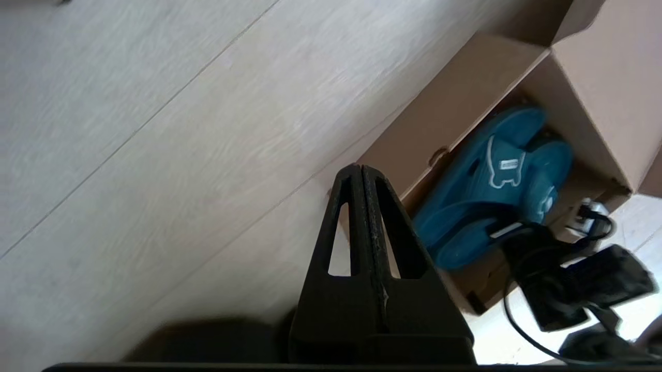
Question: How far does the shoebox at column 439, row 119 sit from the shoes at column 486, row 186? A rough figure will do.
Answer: 134 millimetres

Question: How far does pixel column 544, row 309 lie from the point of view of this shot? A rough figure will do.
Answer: 407 millimetres

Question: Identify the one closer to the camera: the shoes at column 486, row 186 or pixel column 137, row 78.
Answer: pixel column 137, row 78

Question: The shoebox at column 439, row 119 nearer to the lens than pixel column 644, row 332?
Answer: yes

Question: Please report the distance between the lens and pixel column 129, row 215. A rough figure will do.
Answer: 454 millimetres

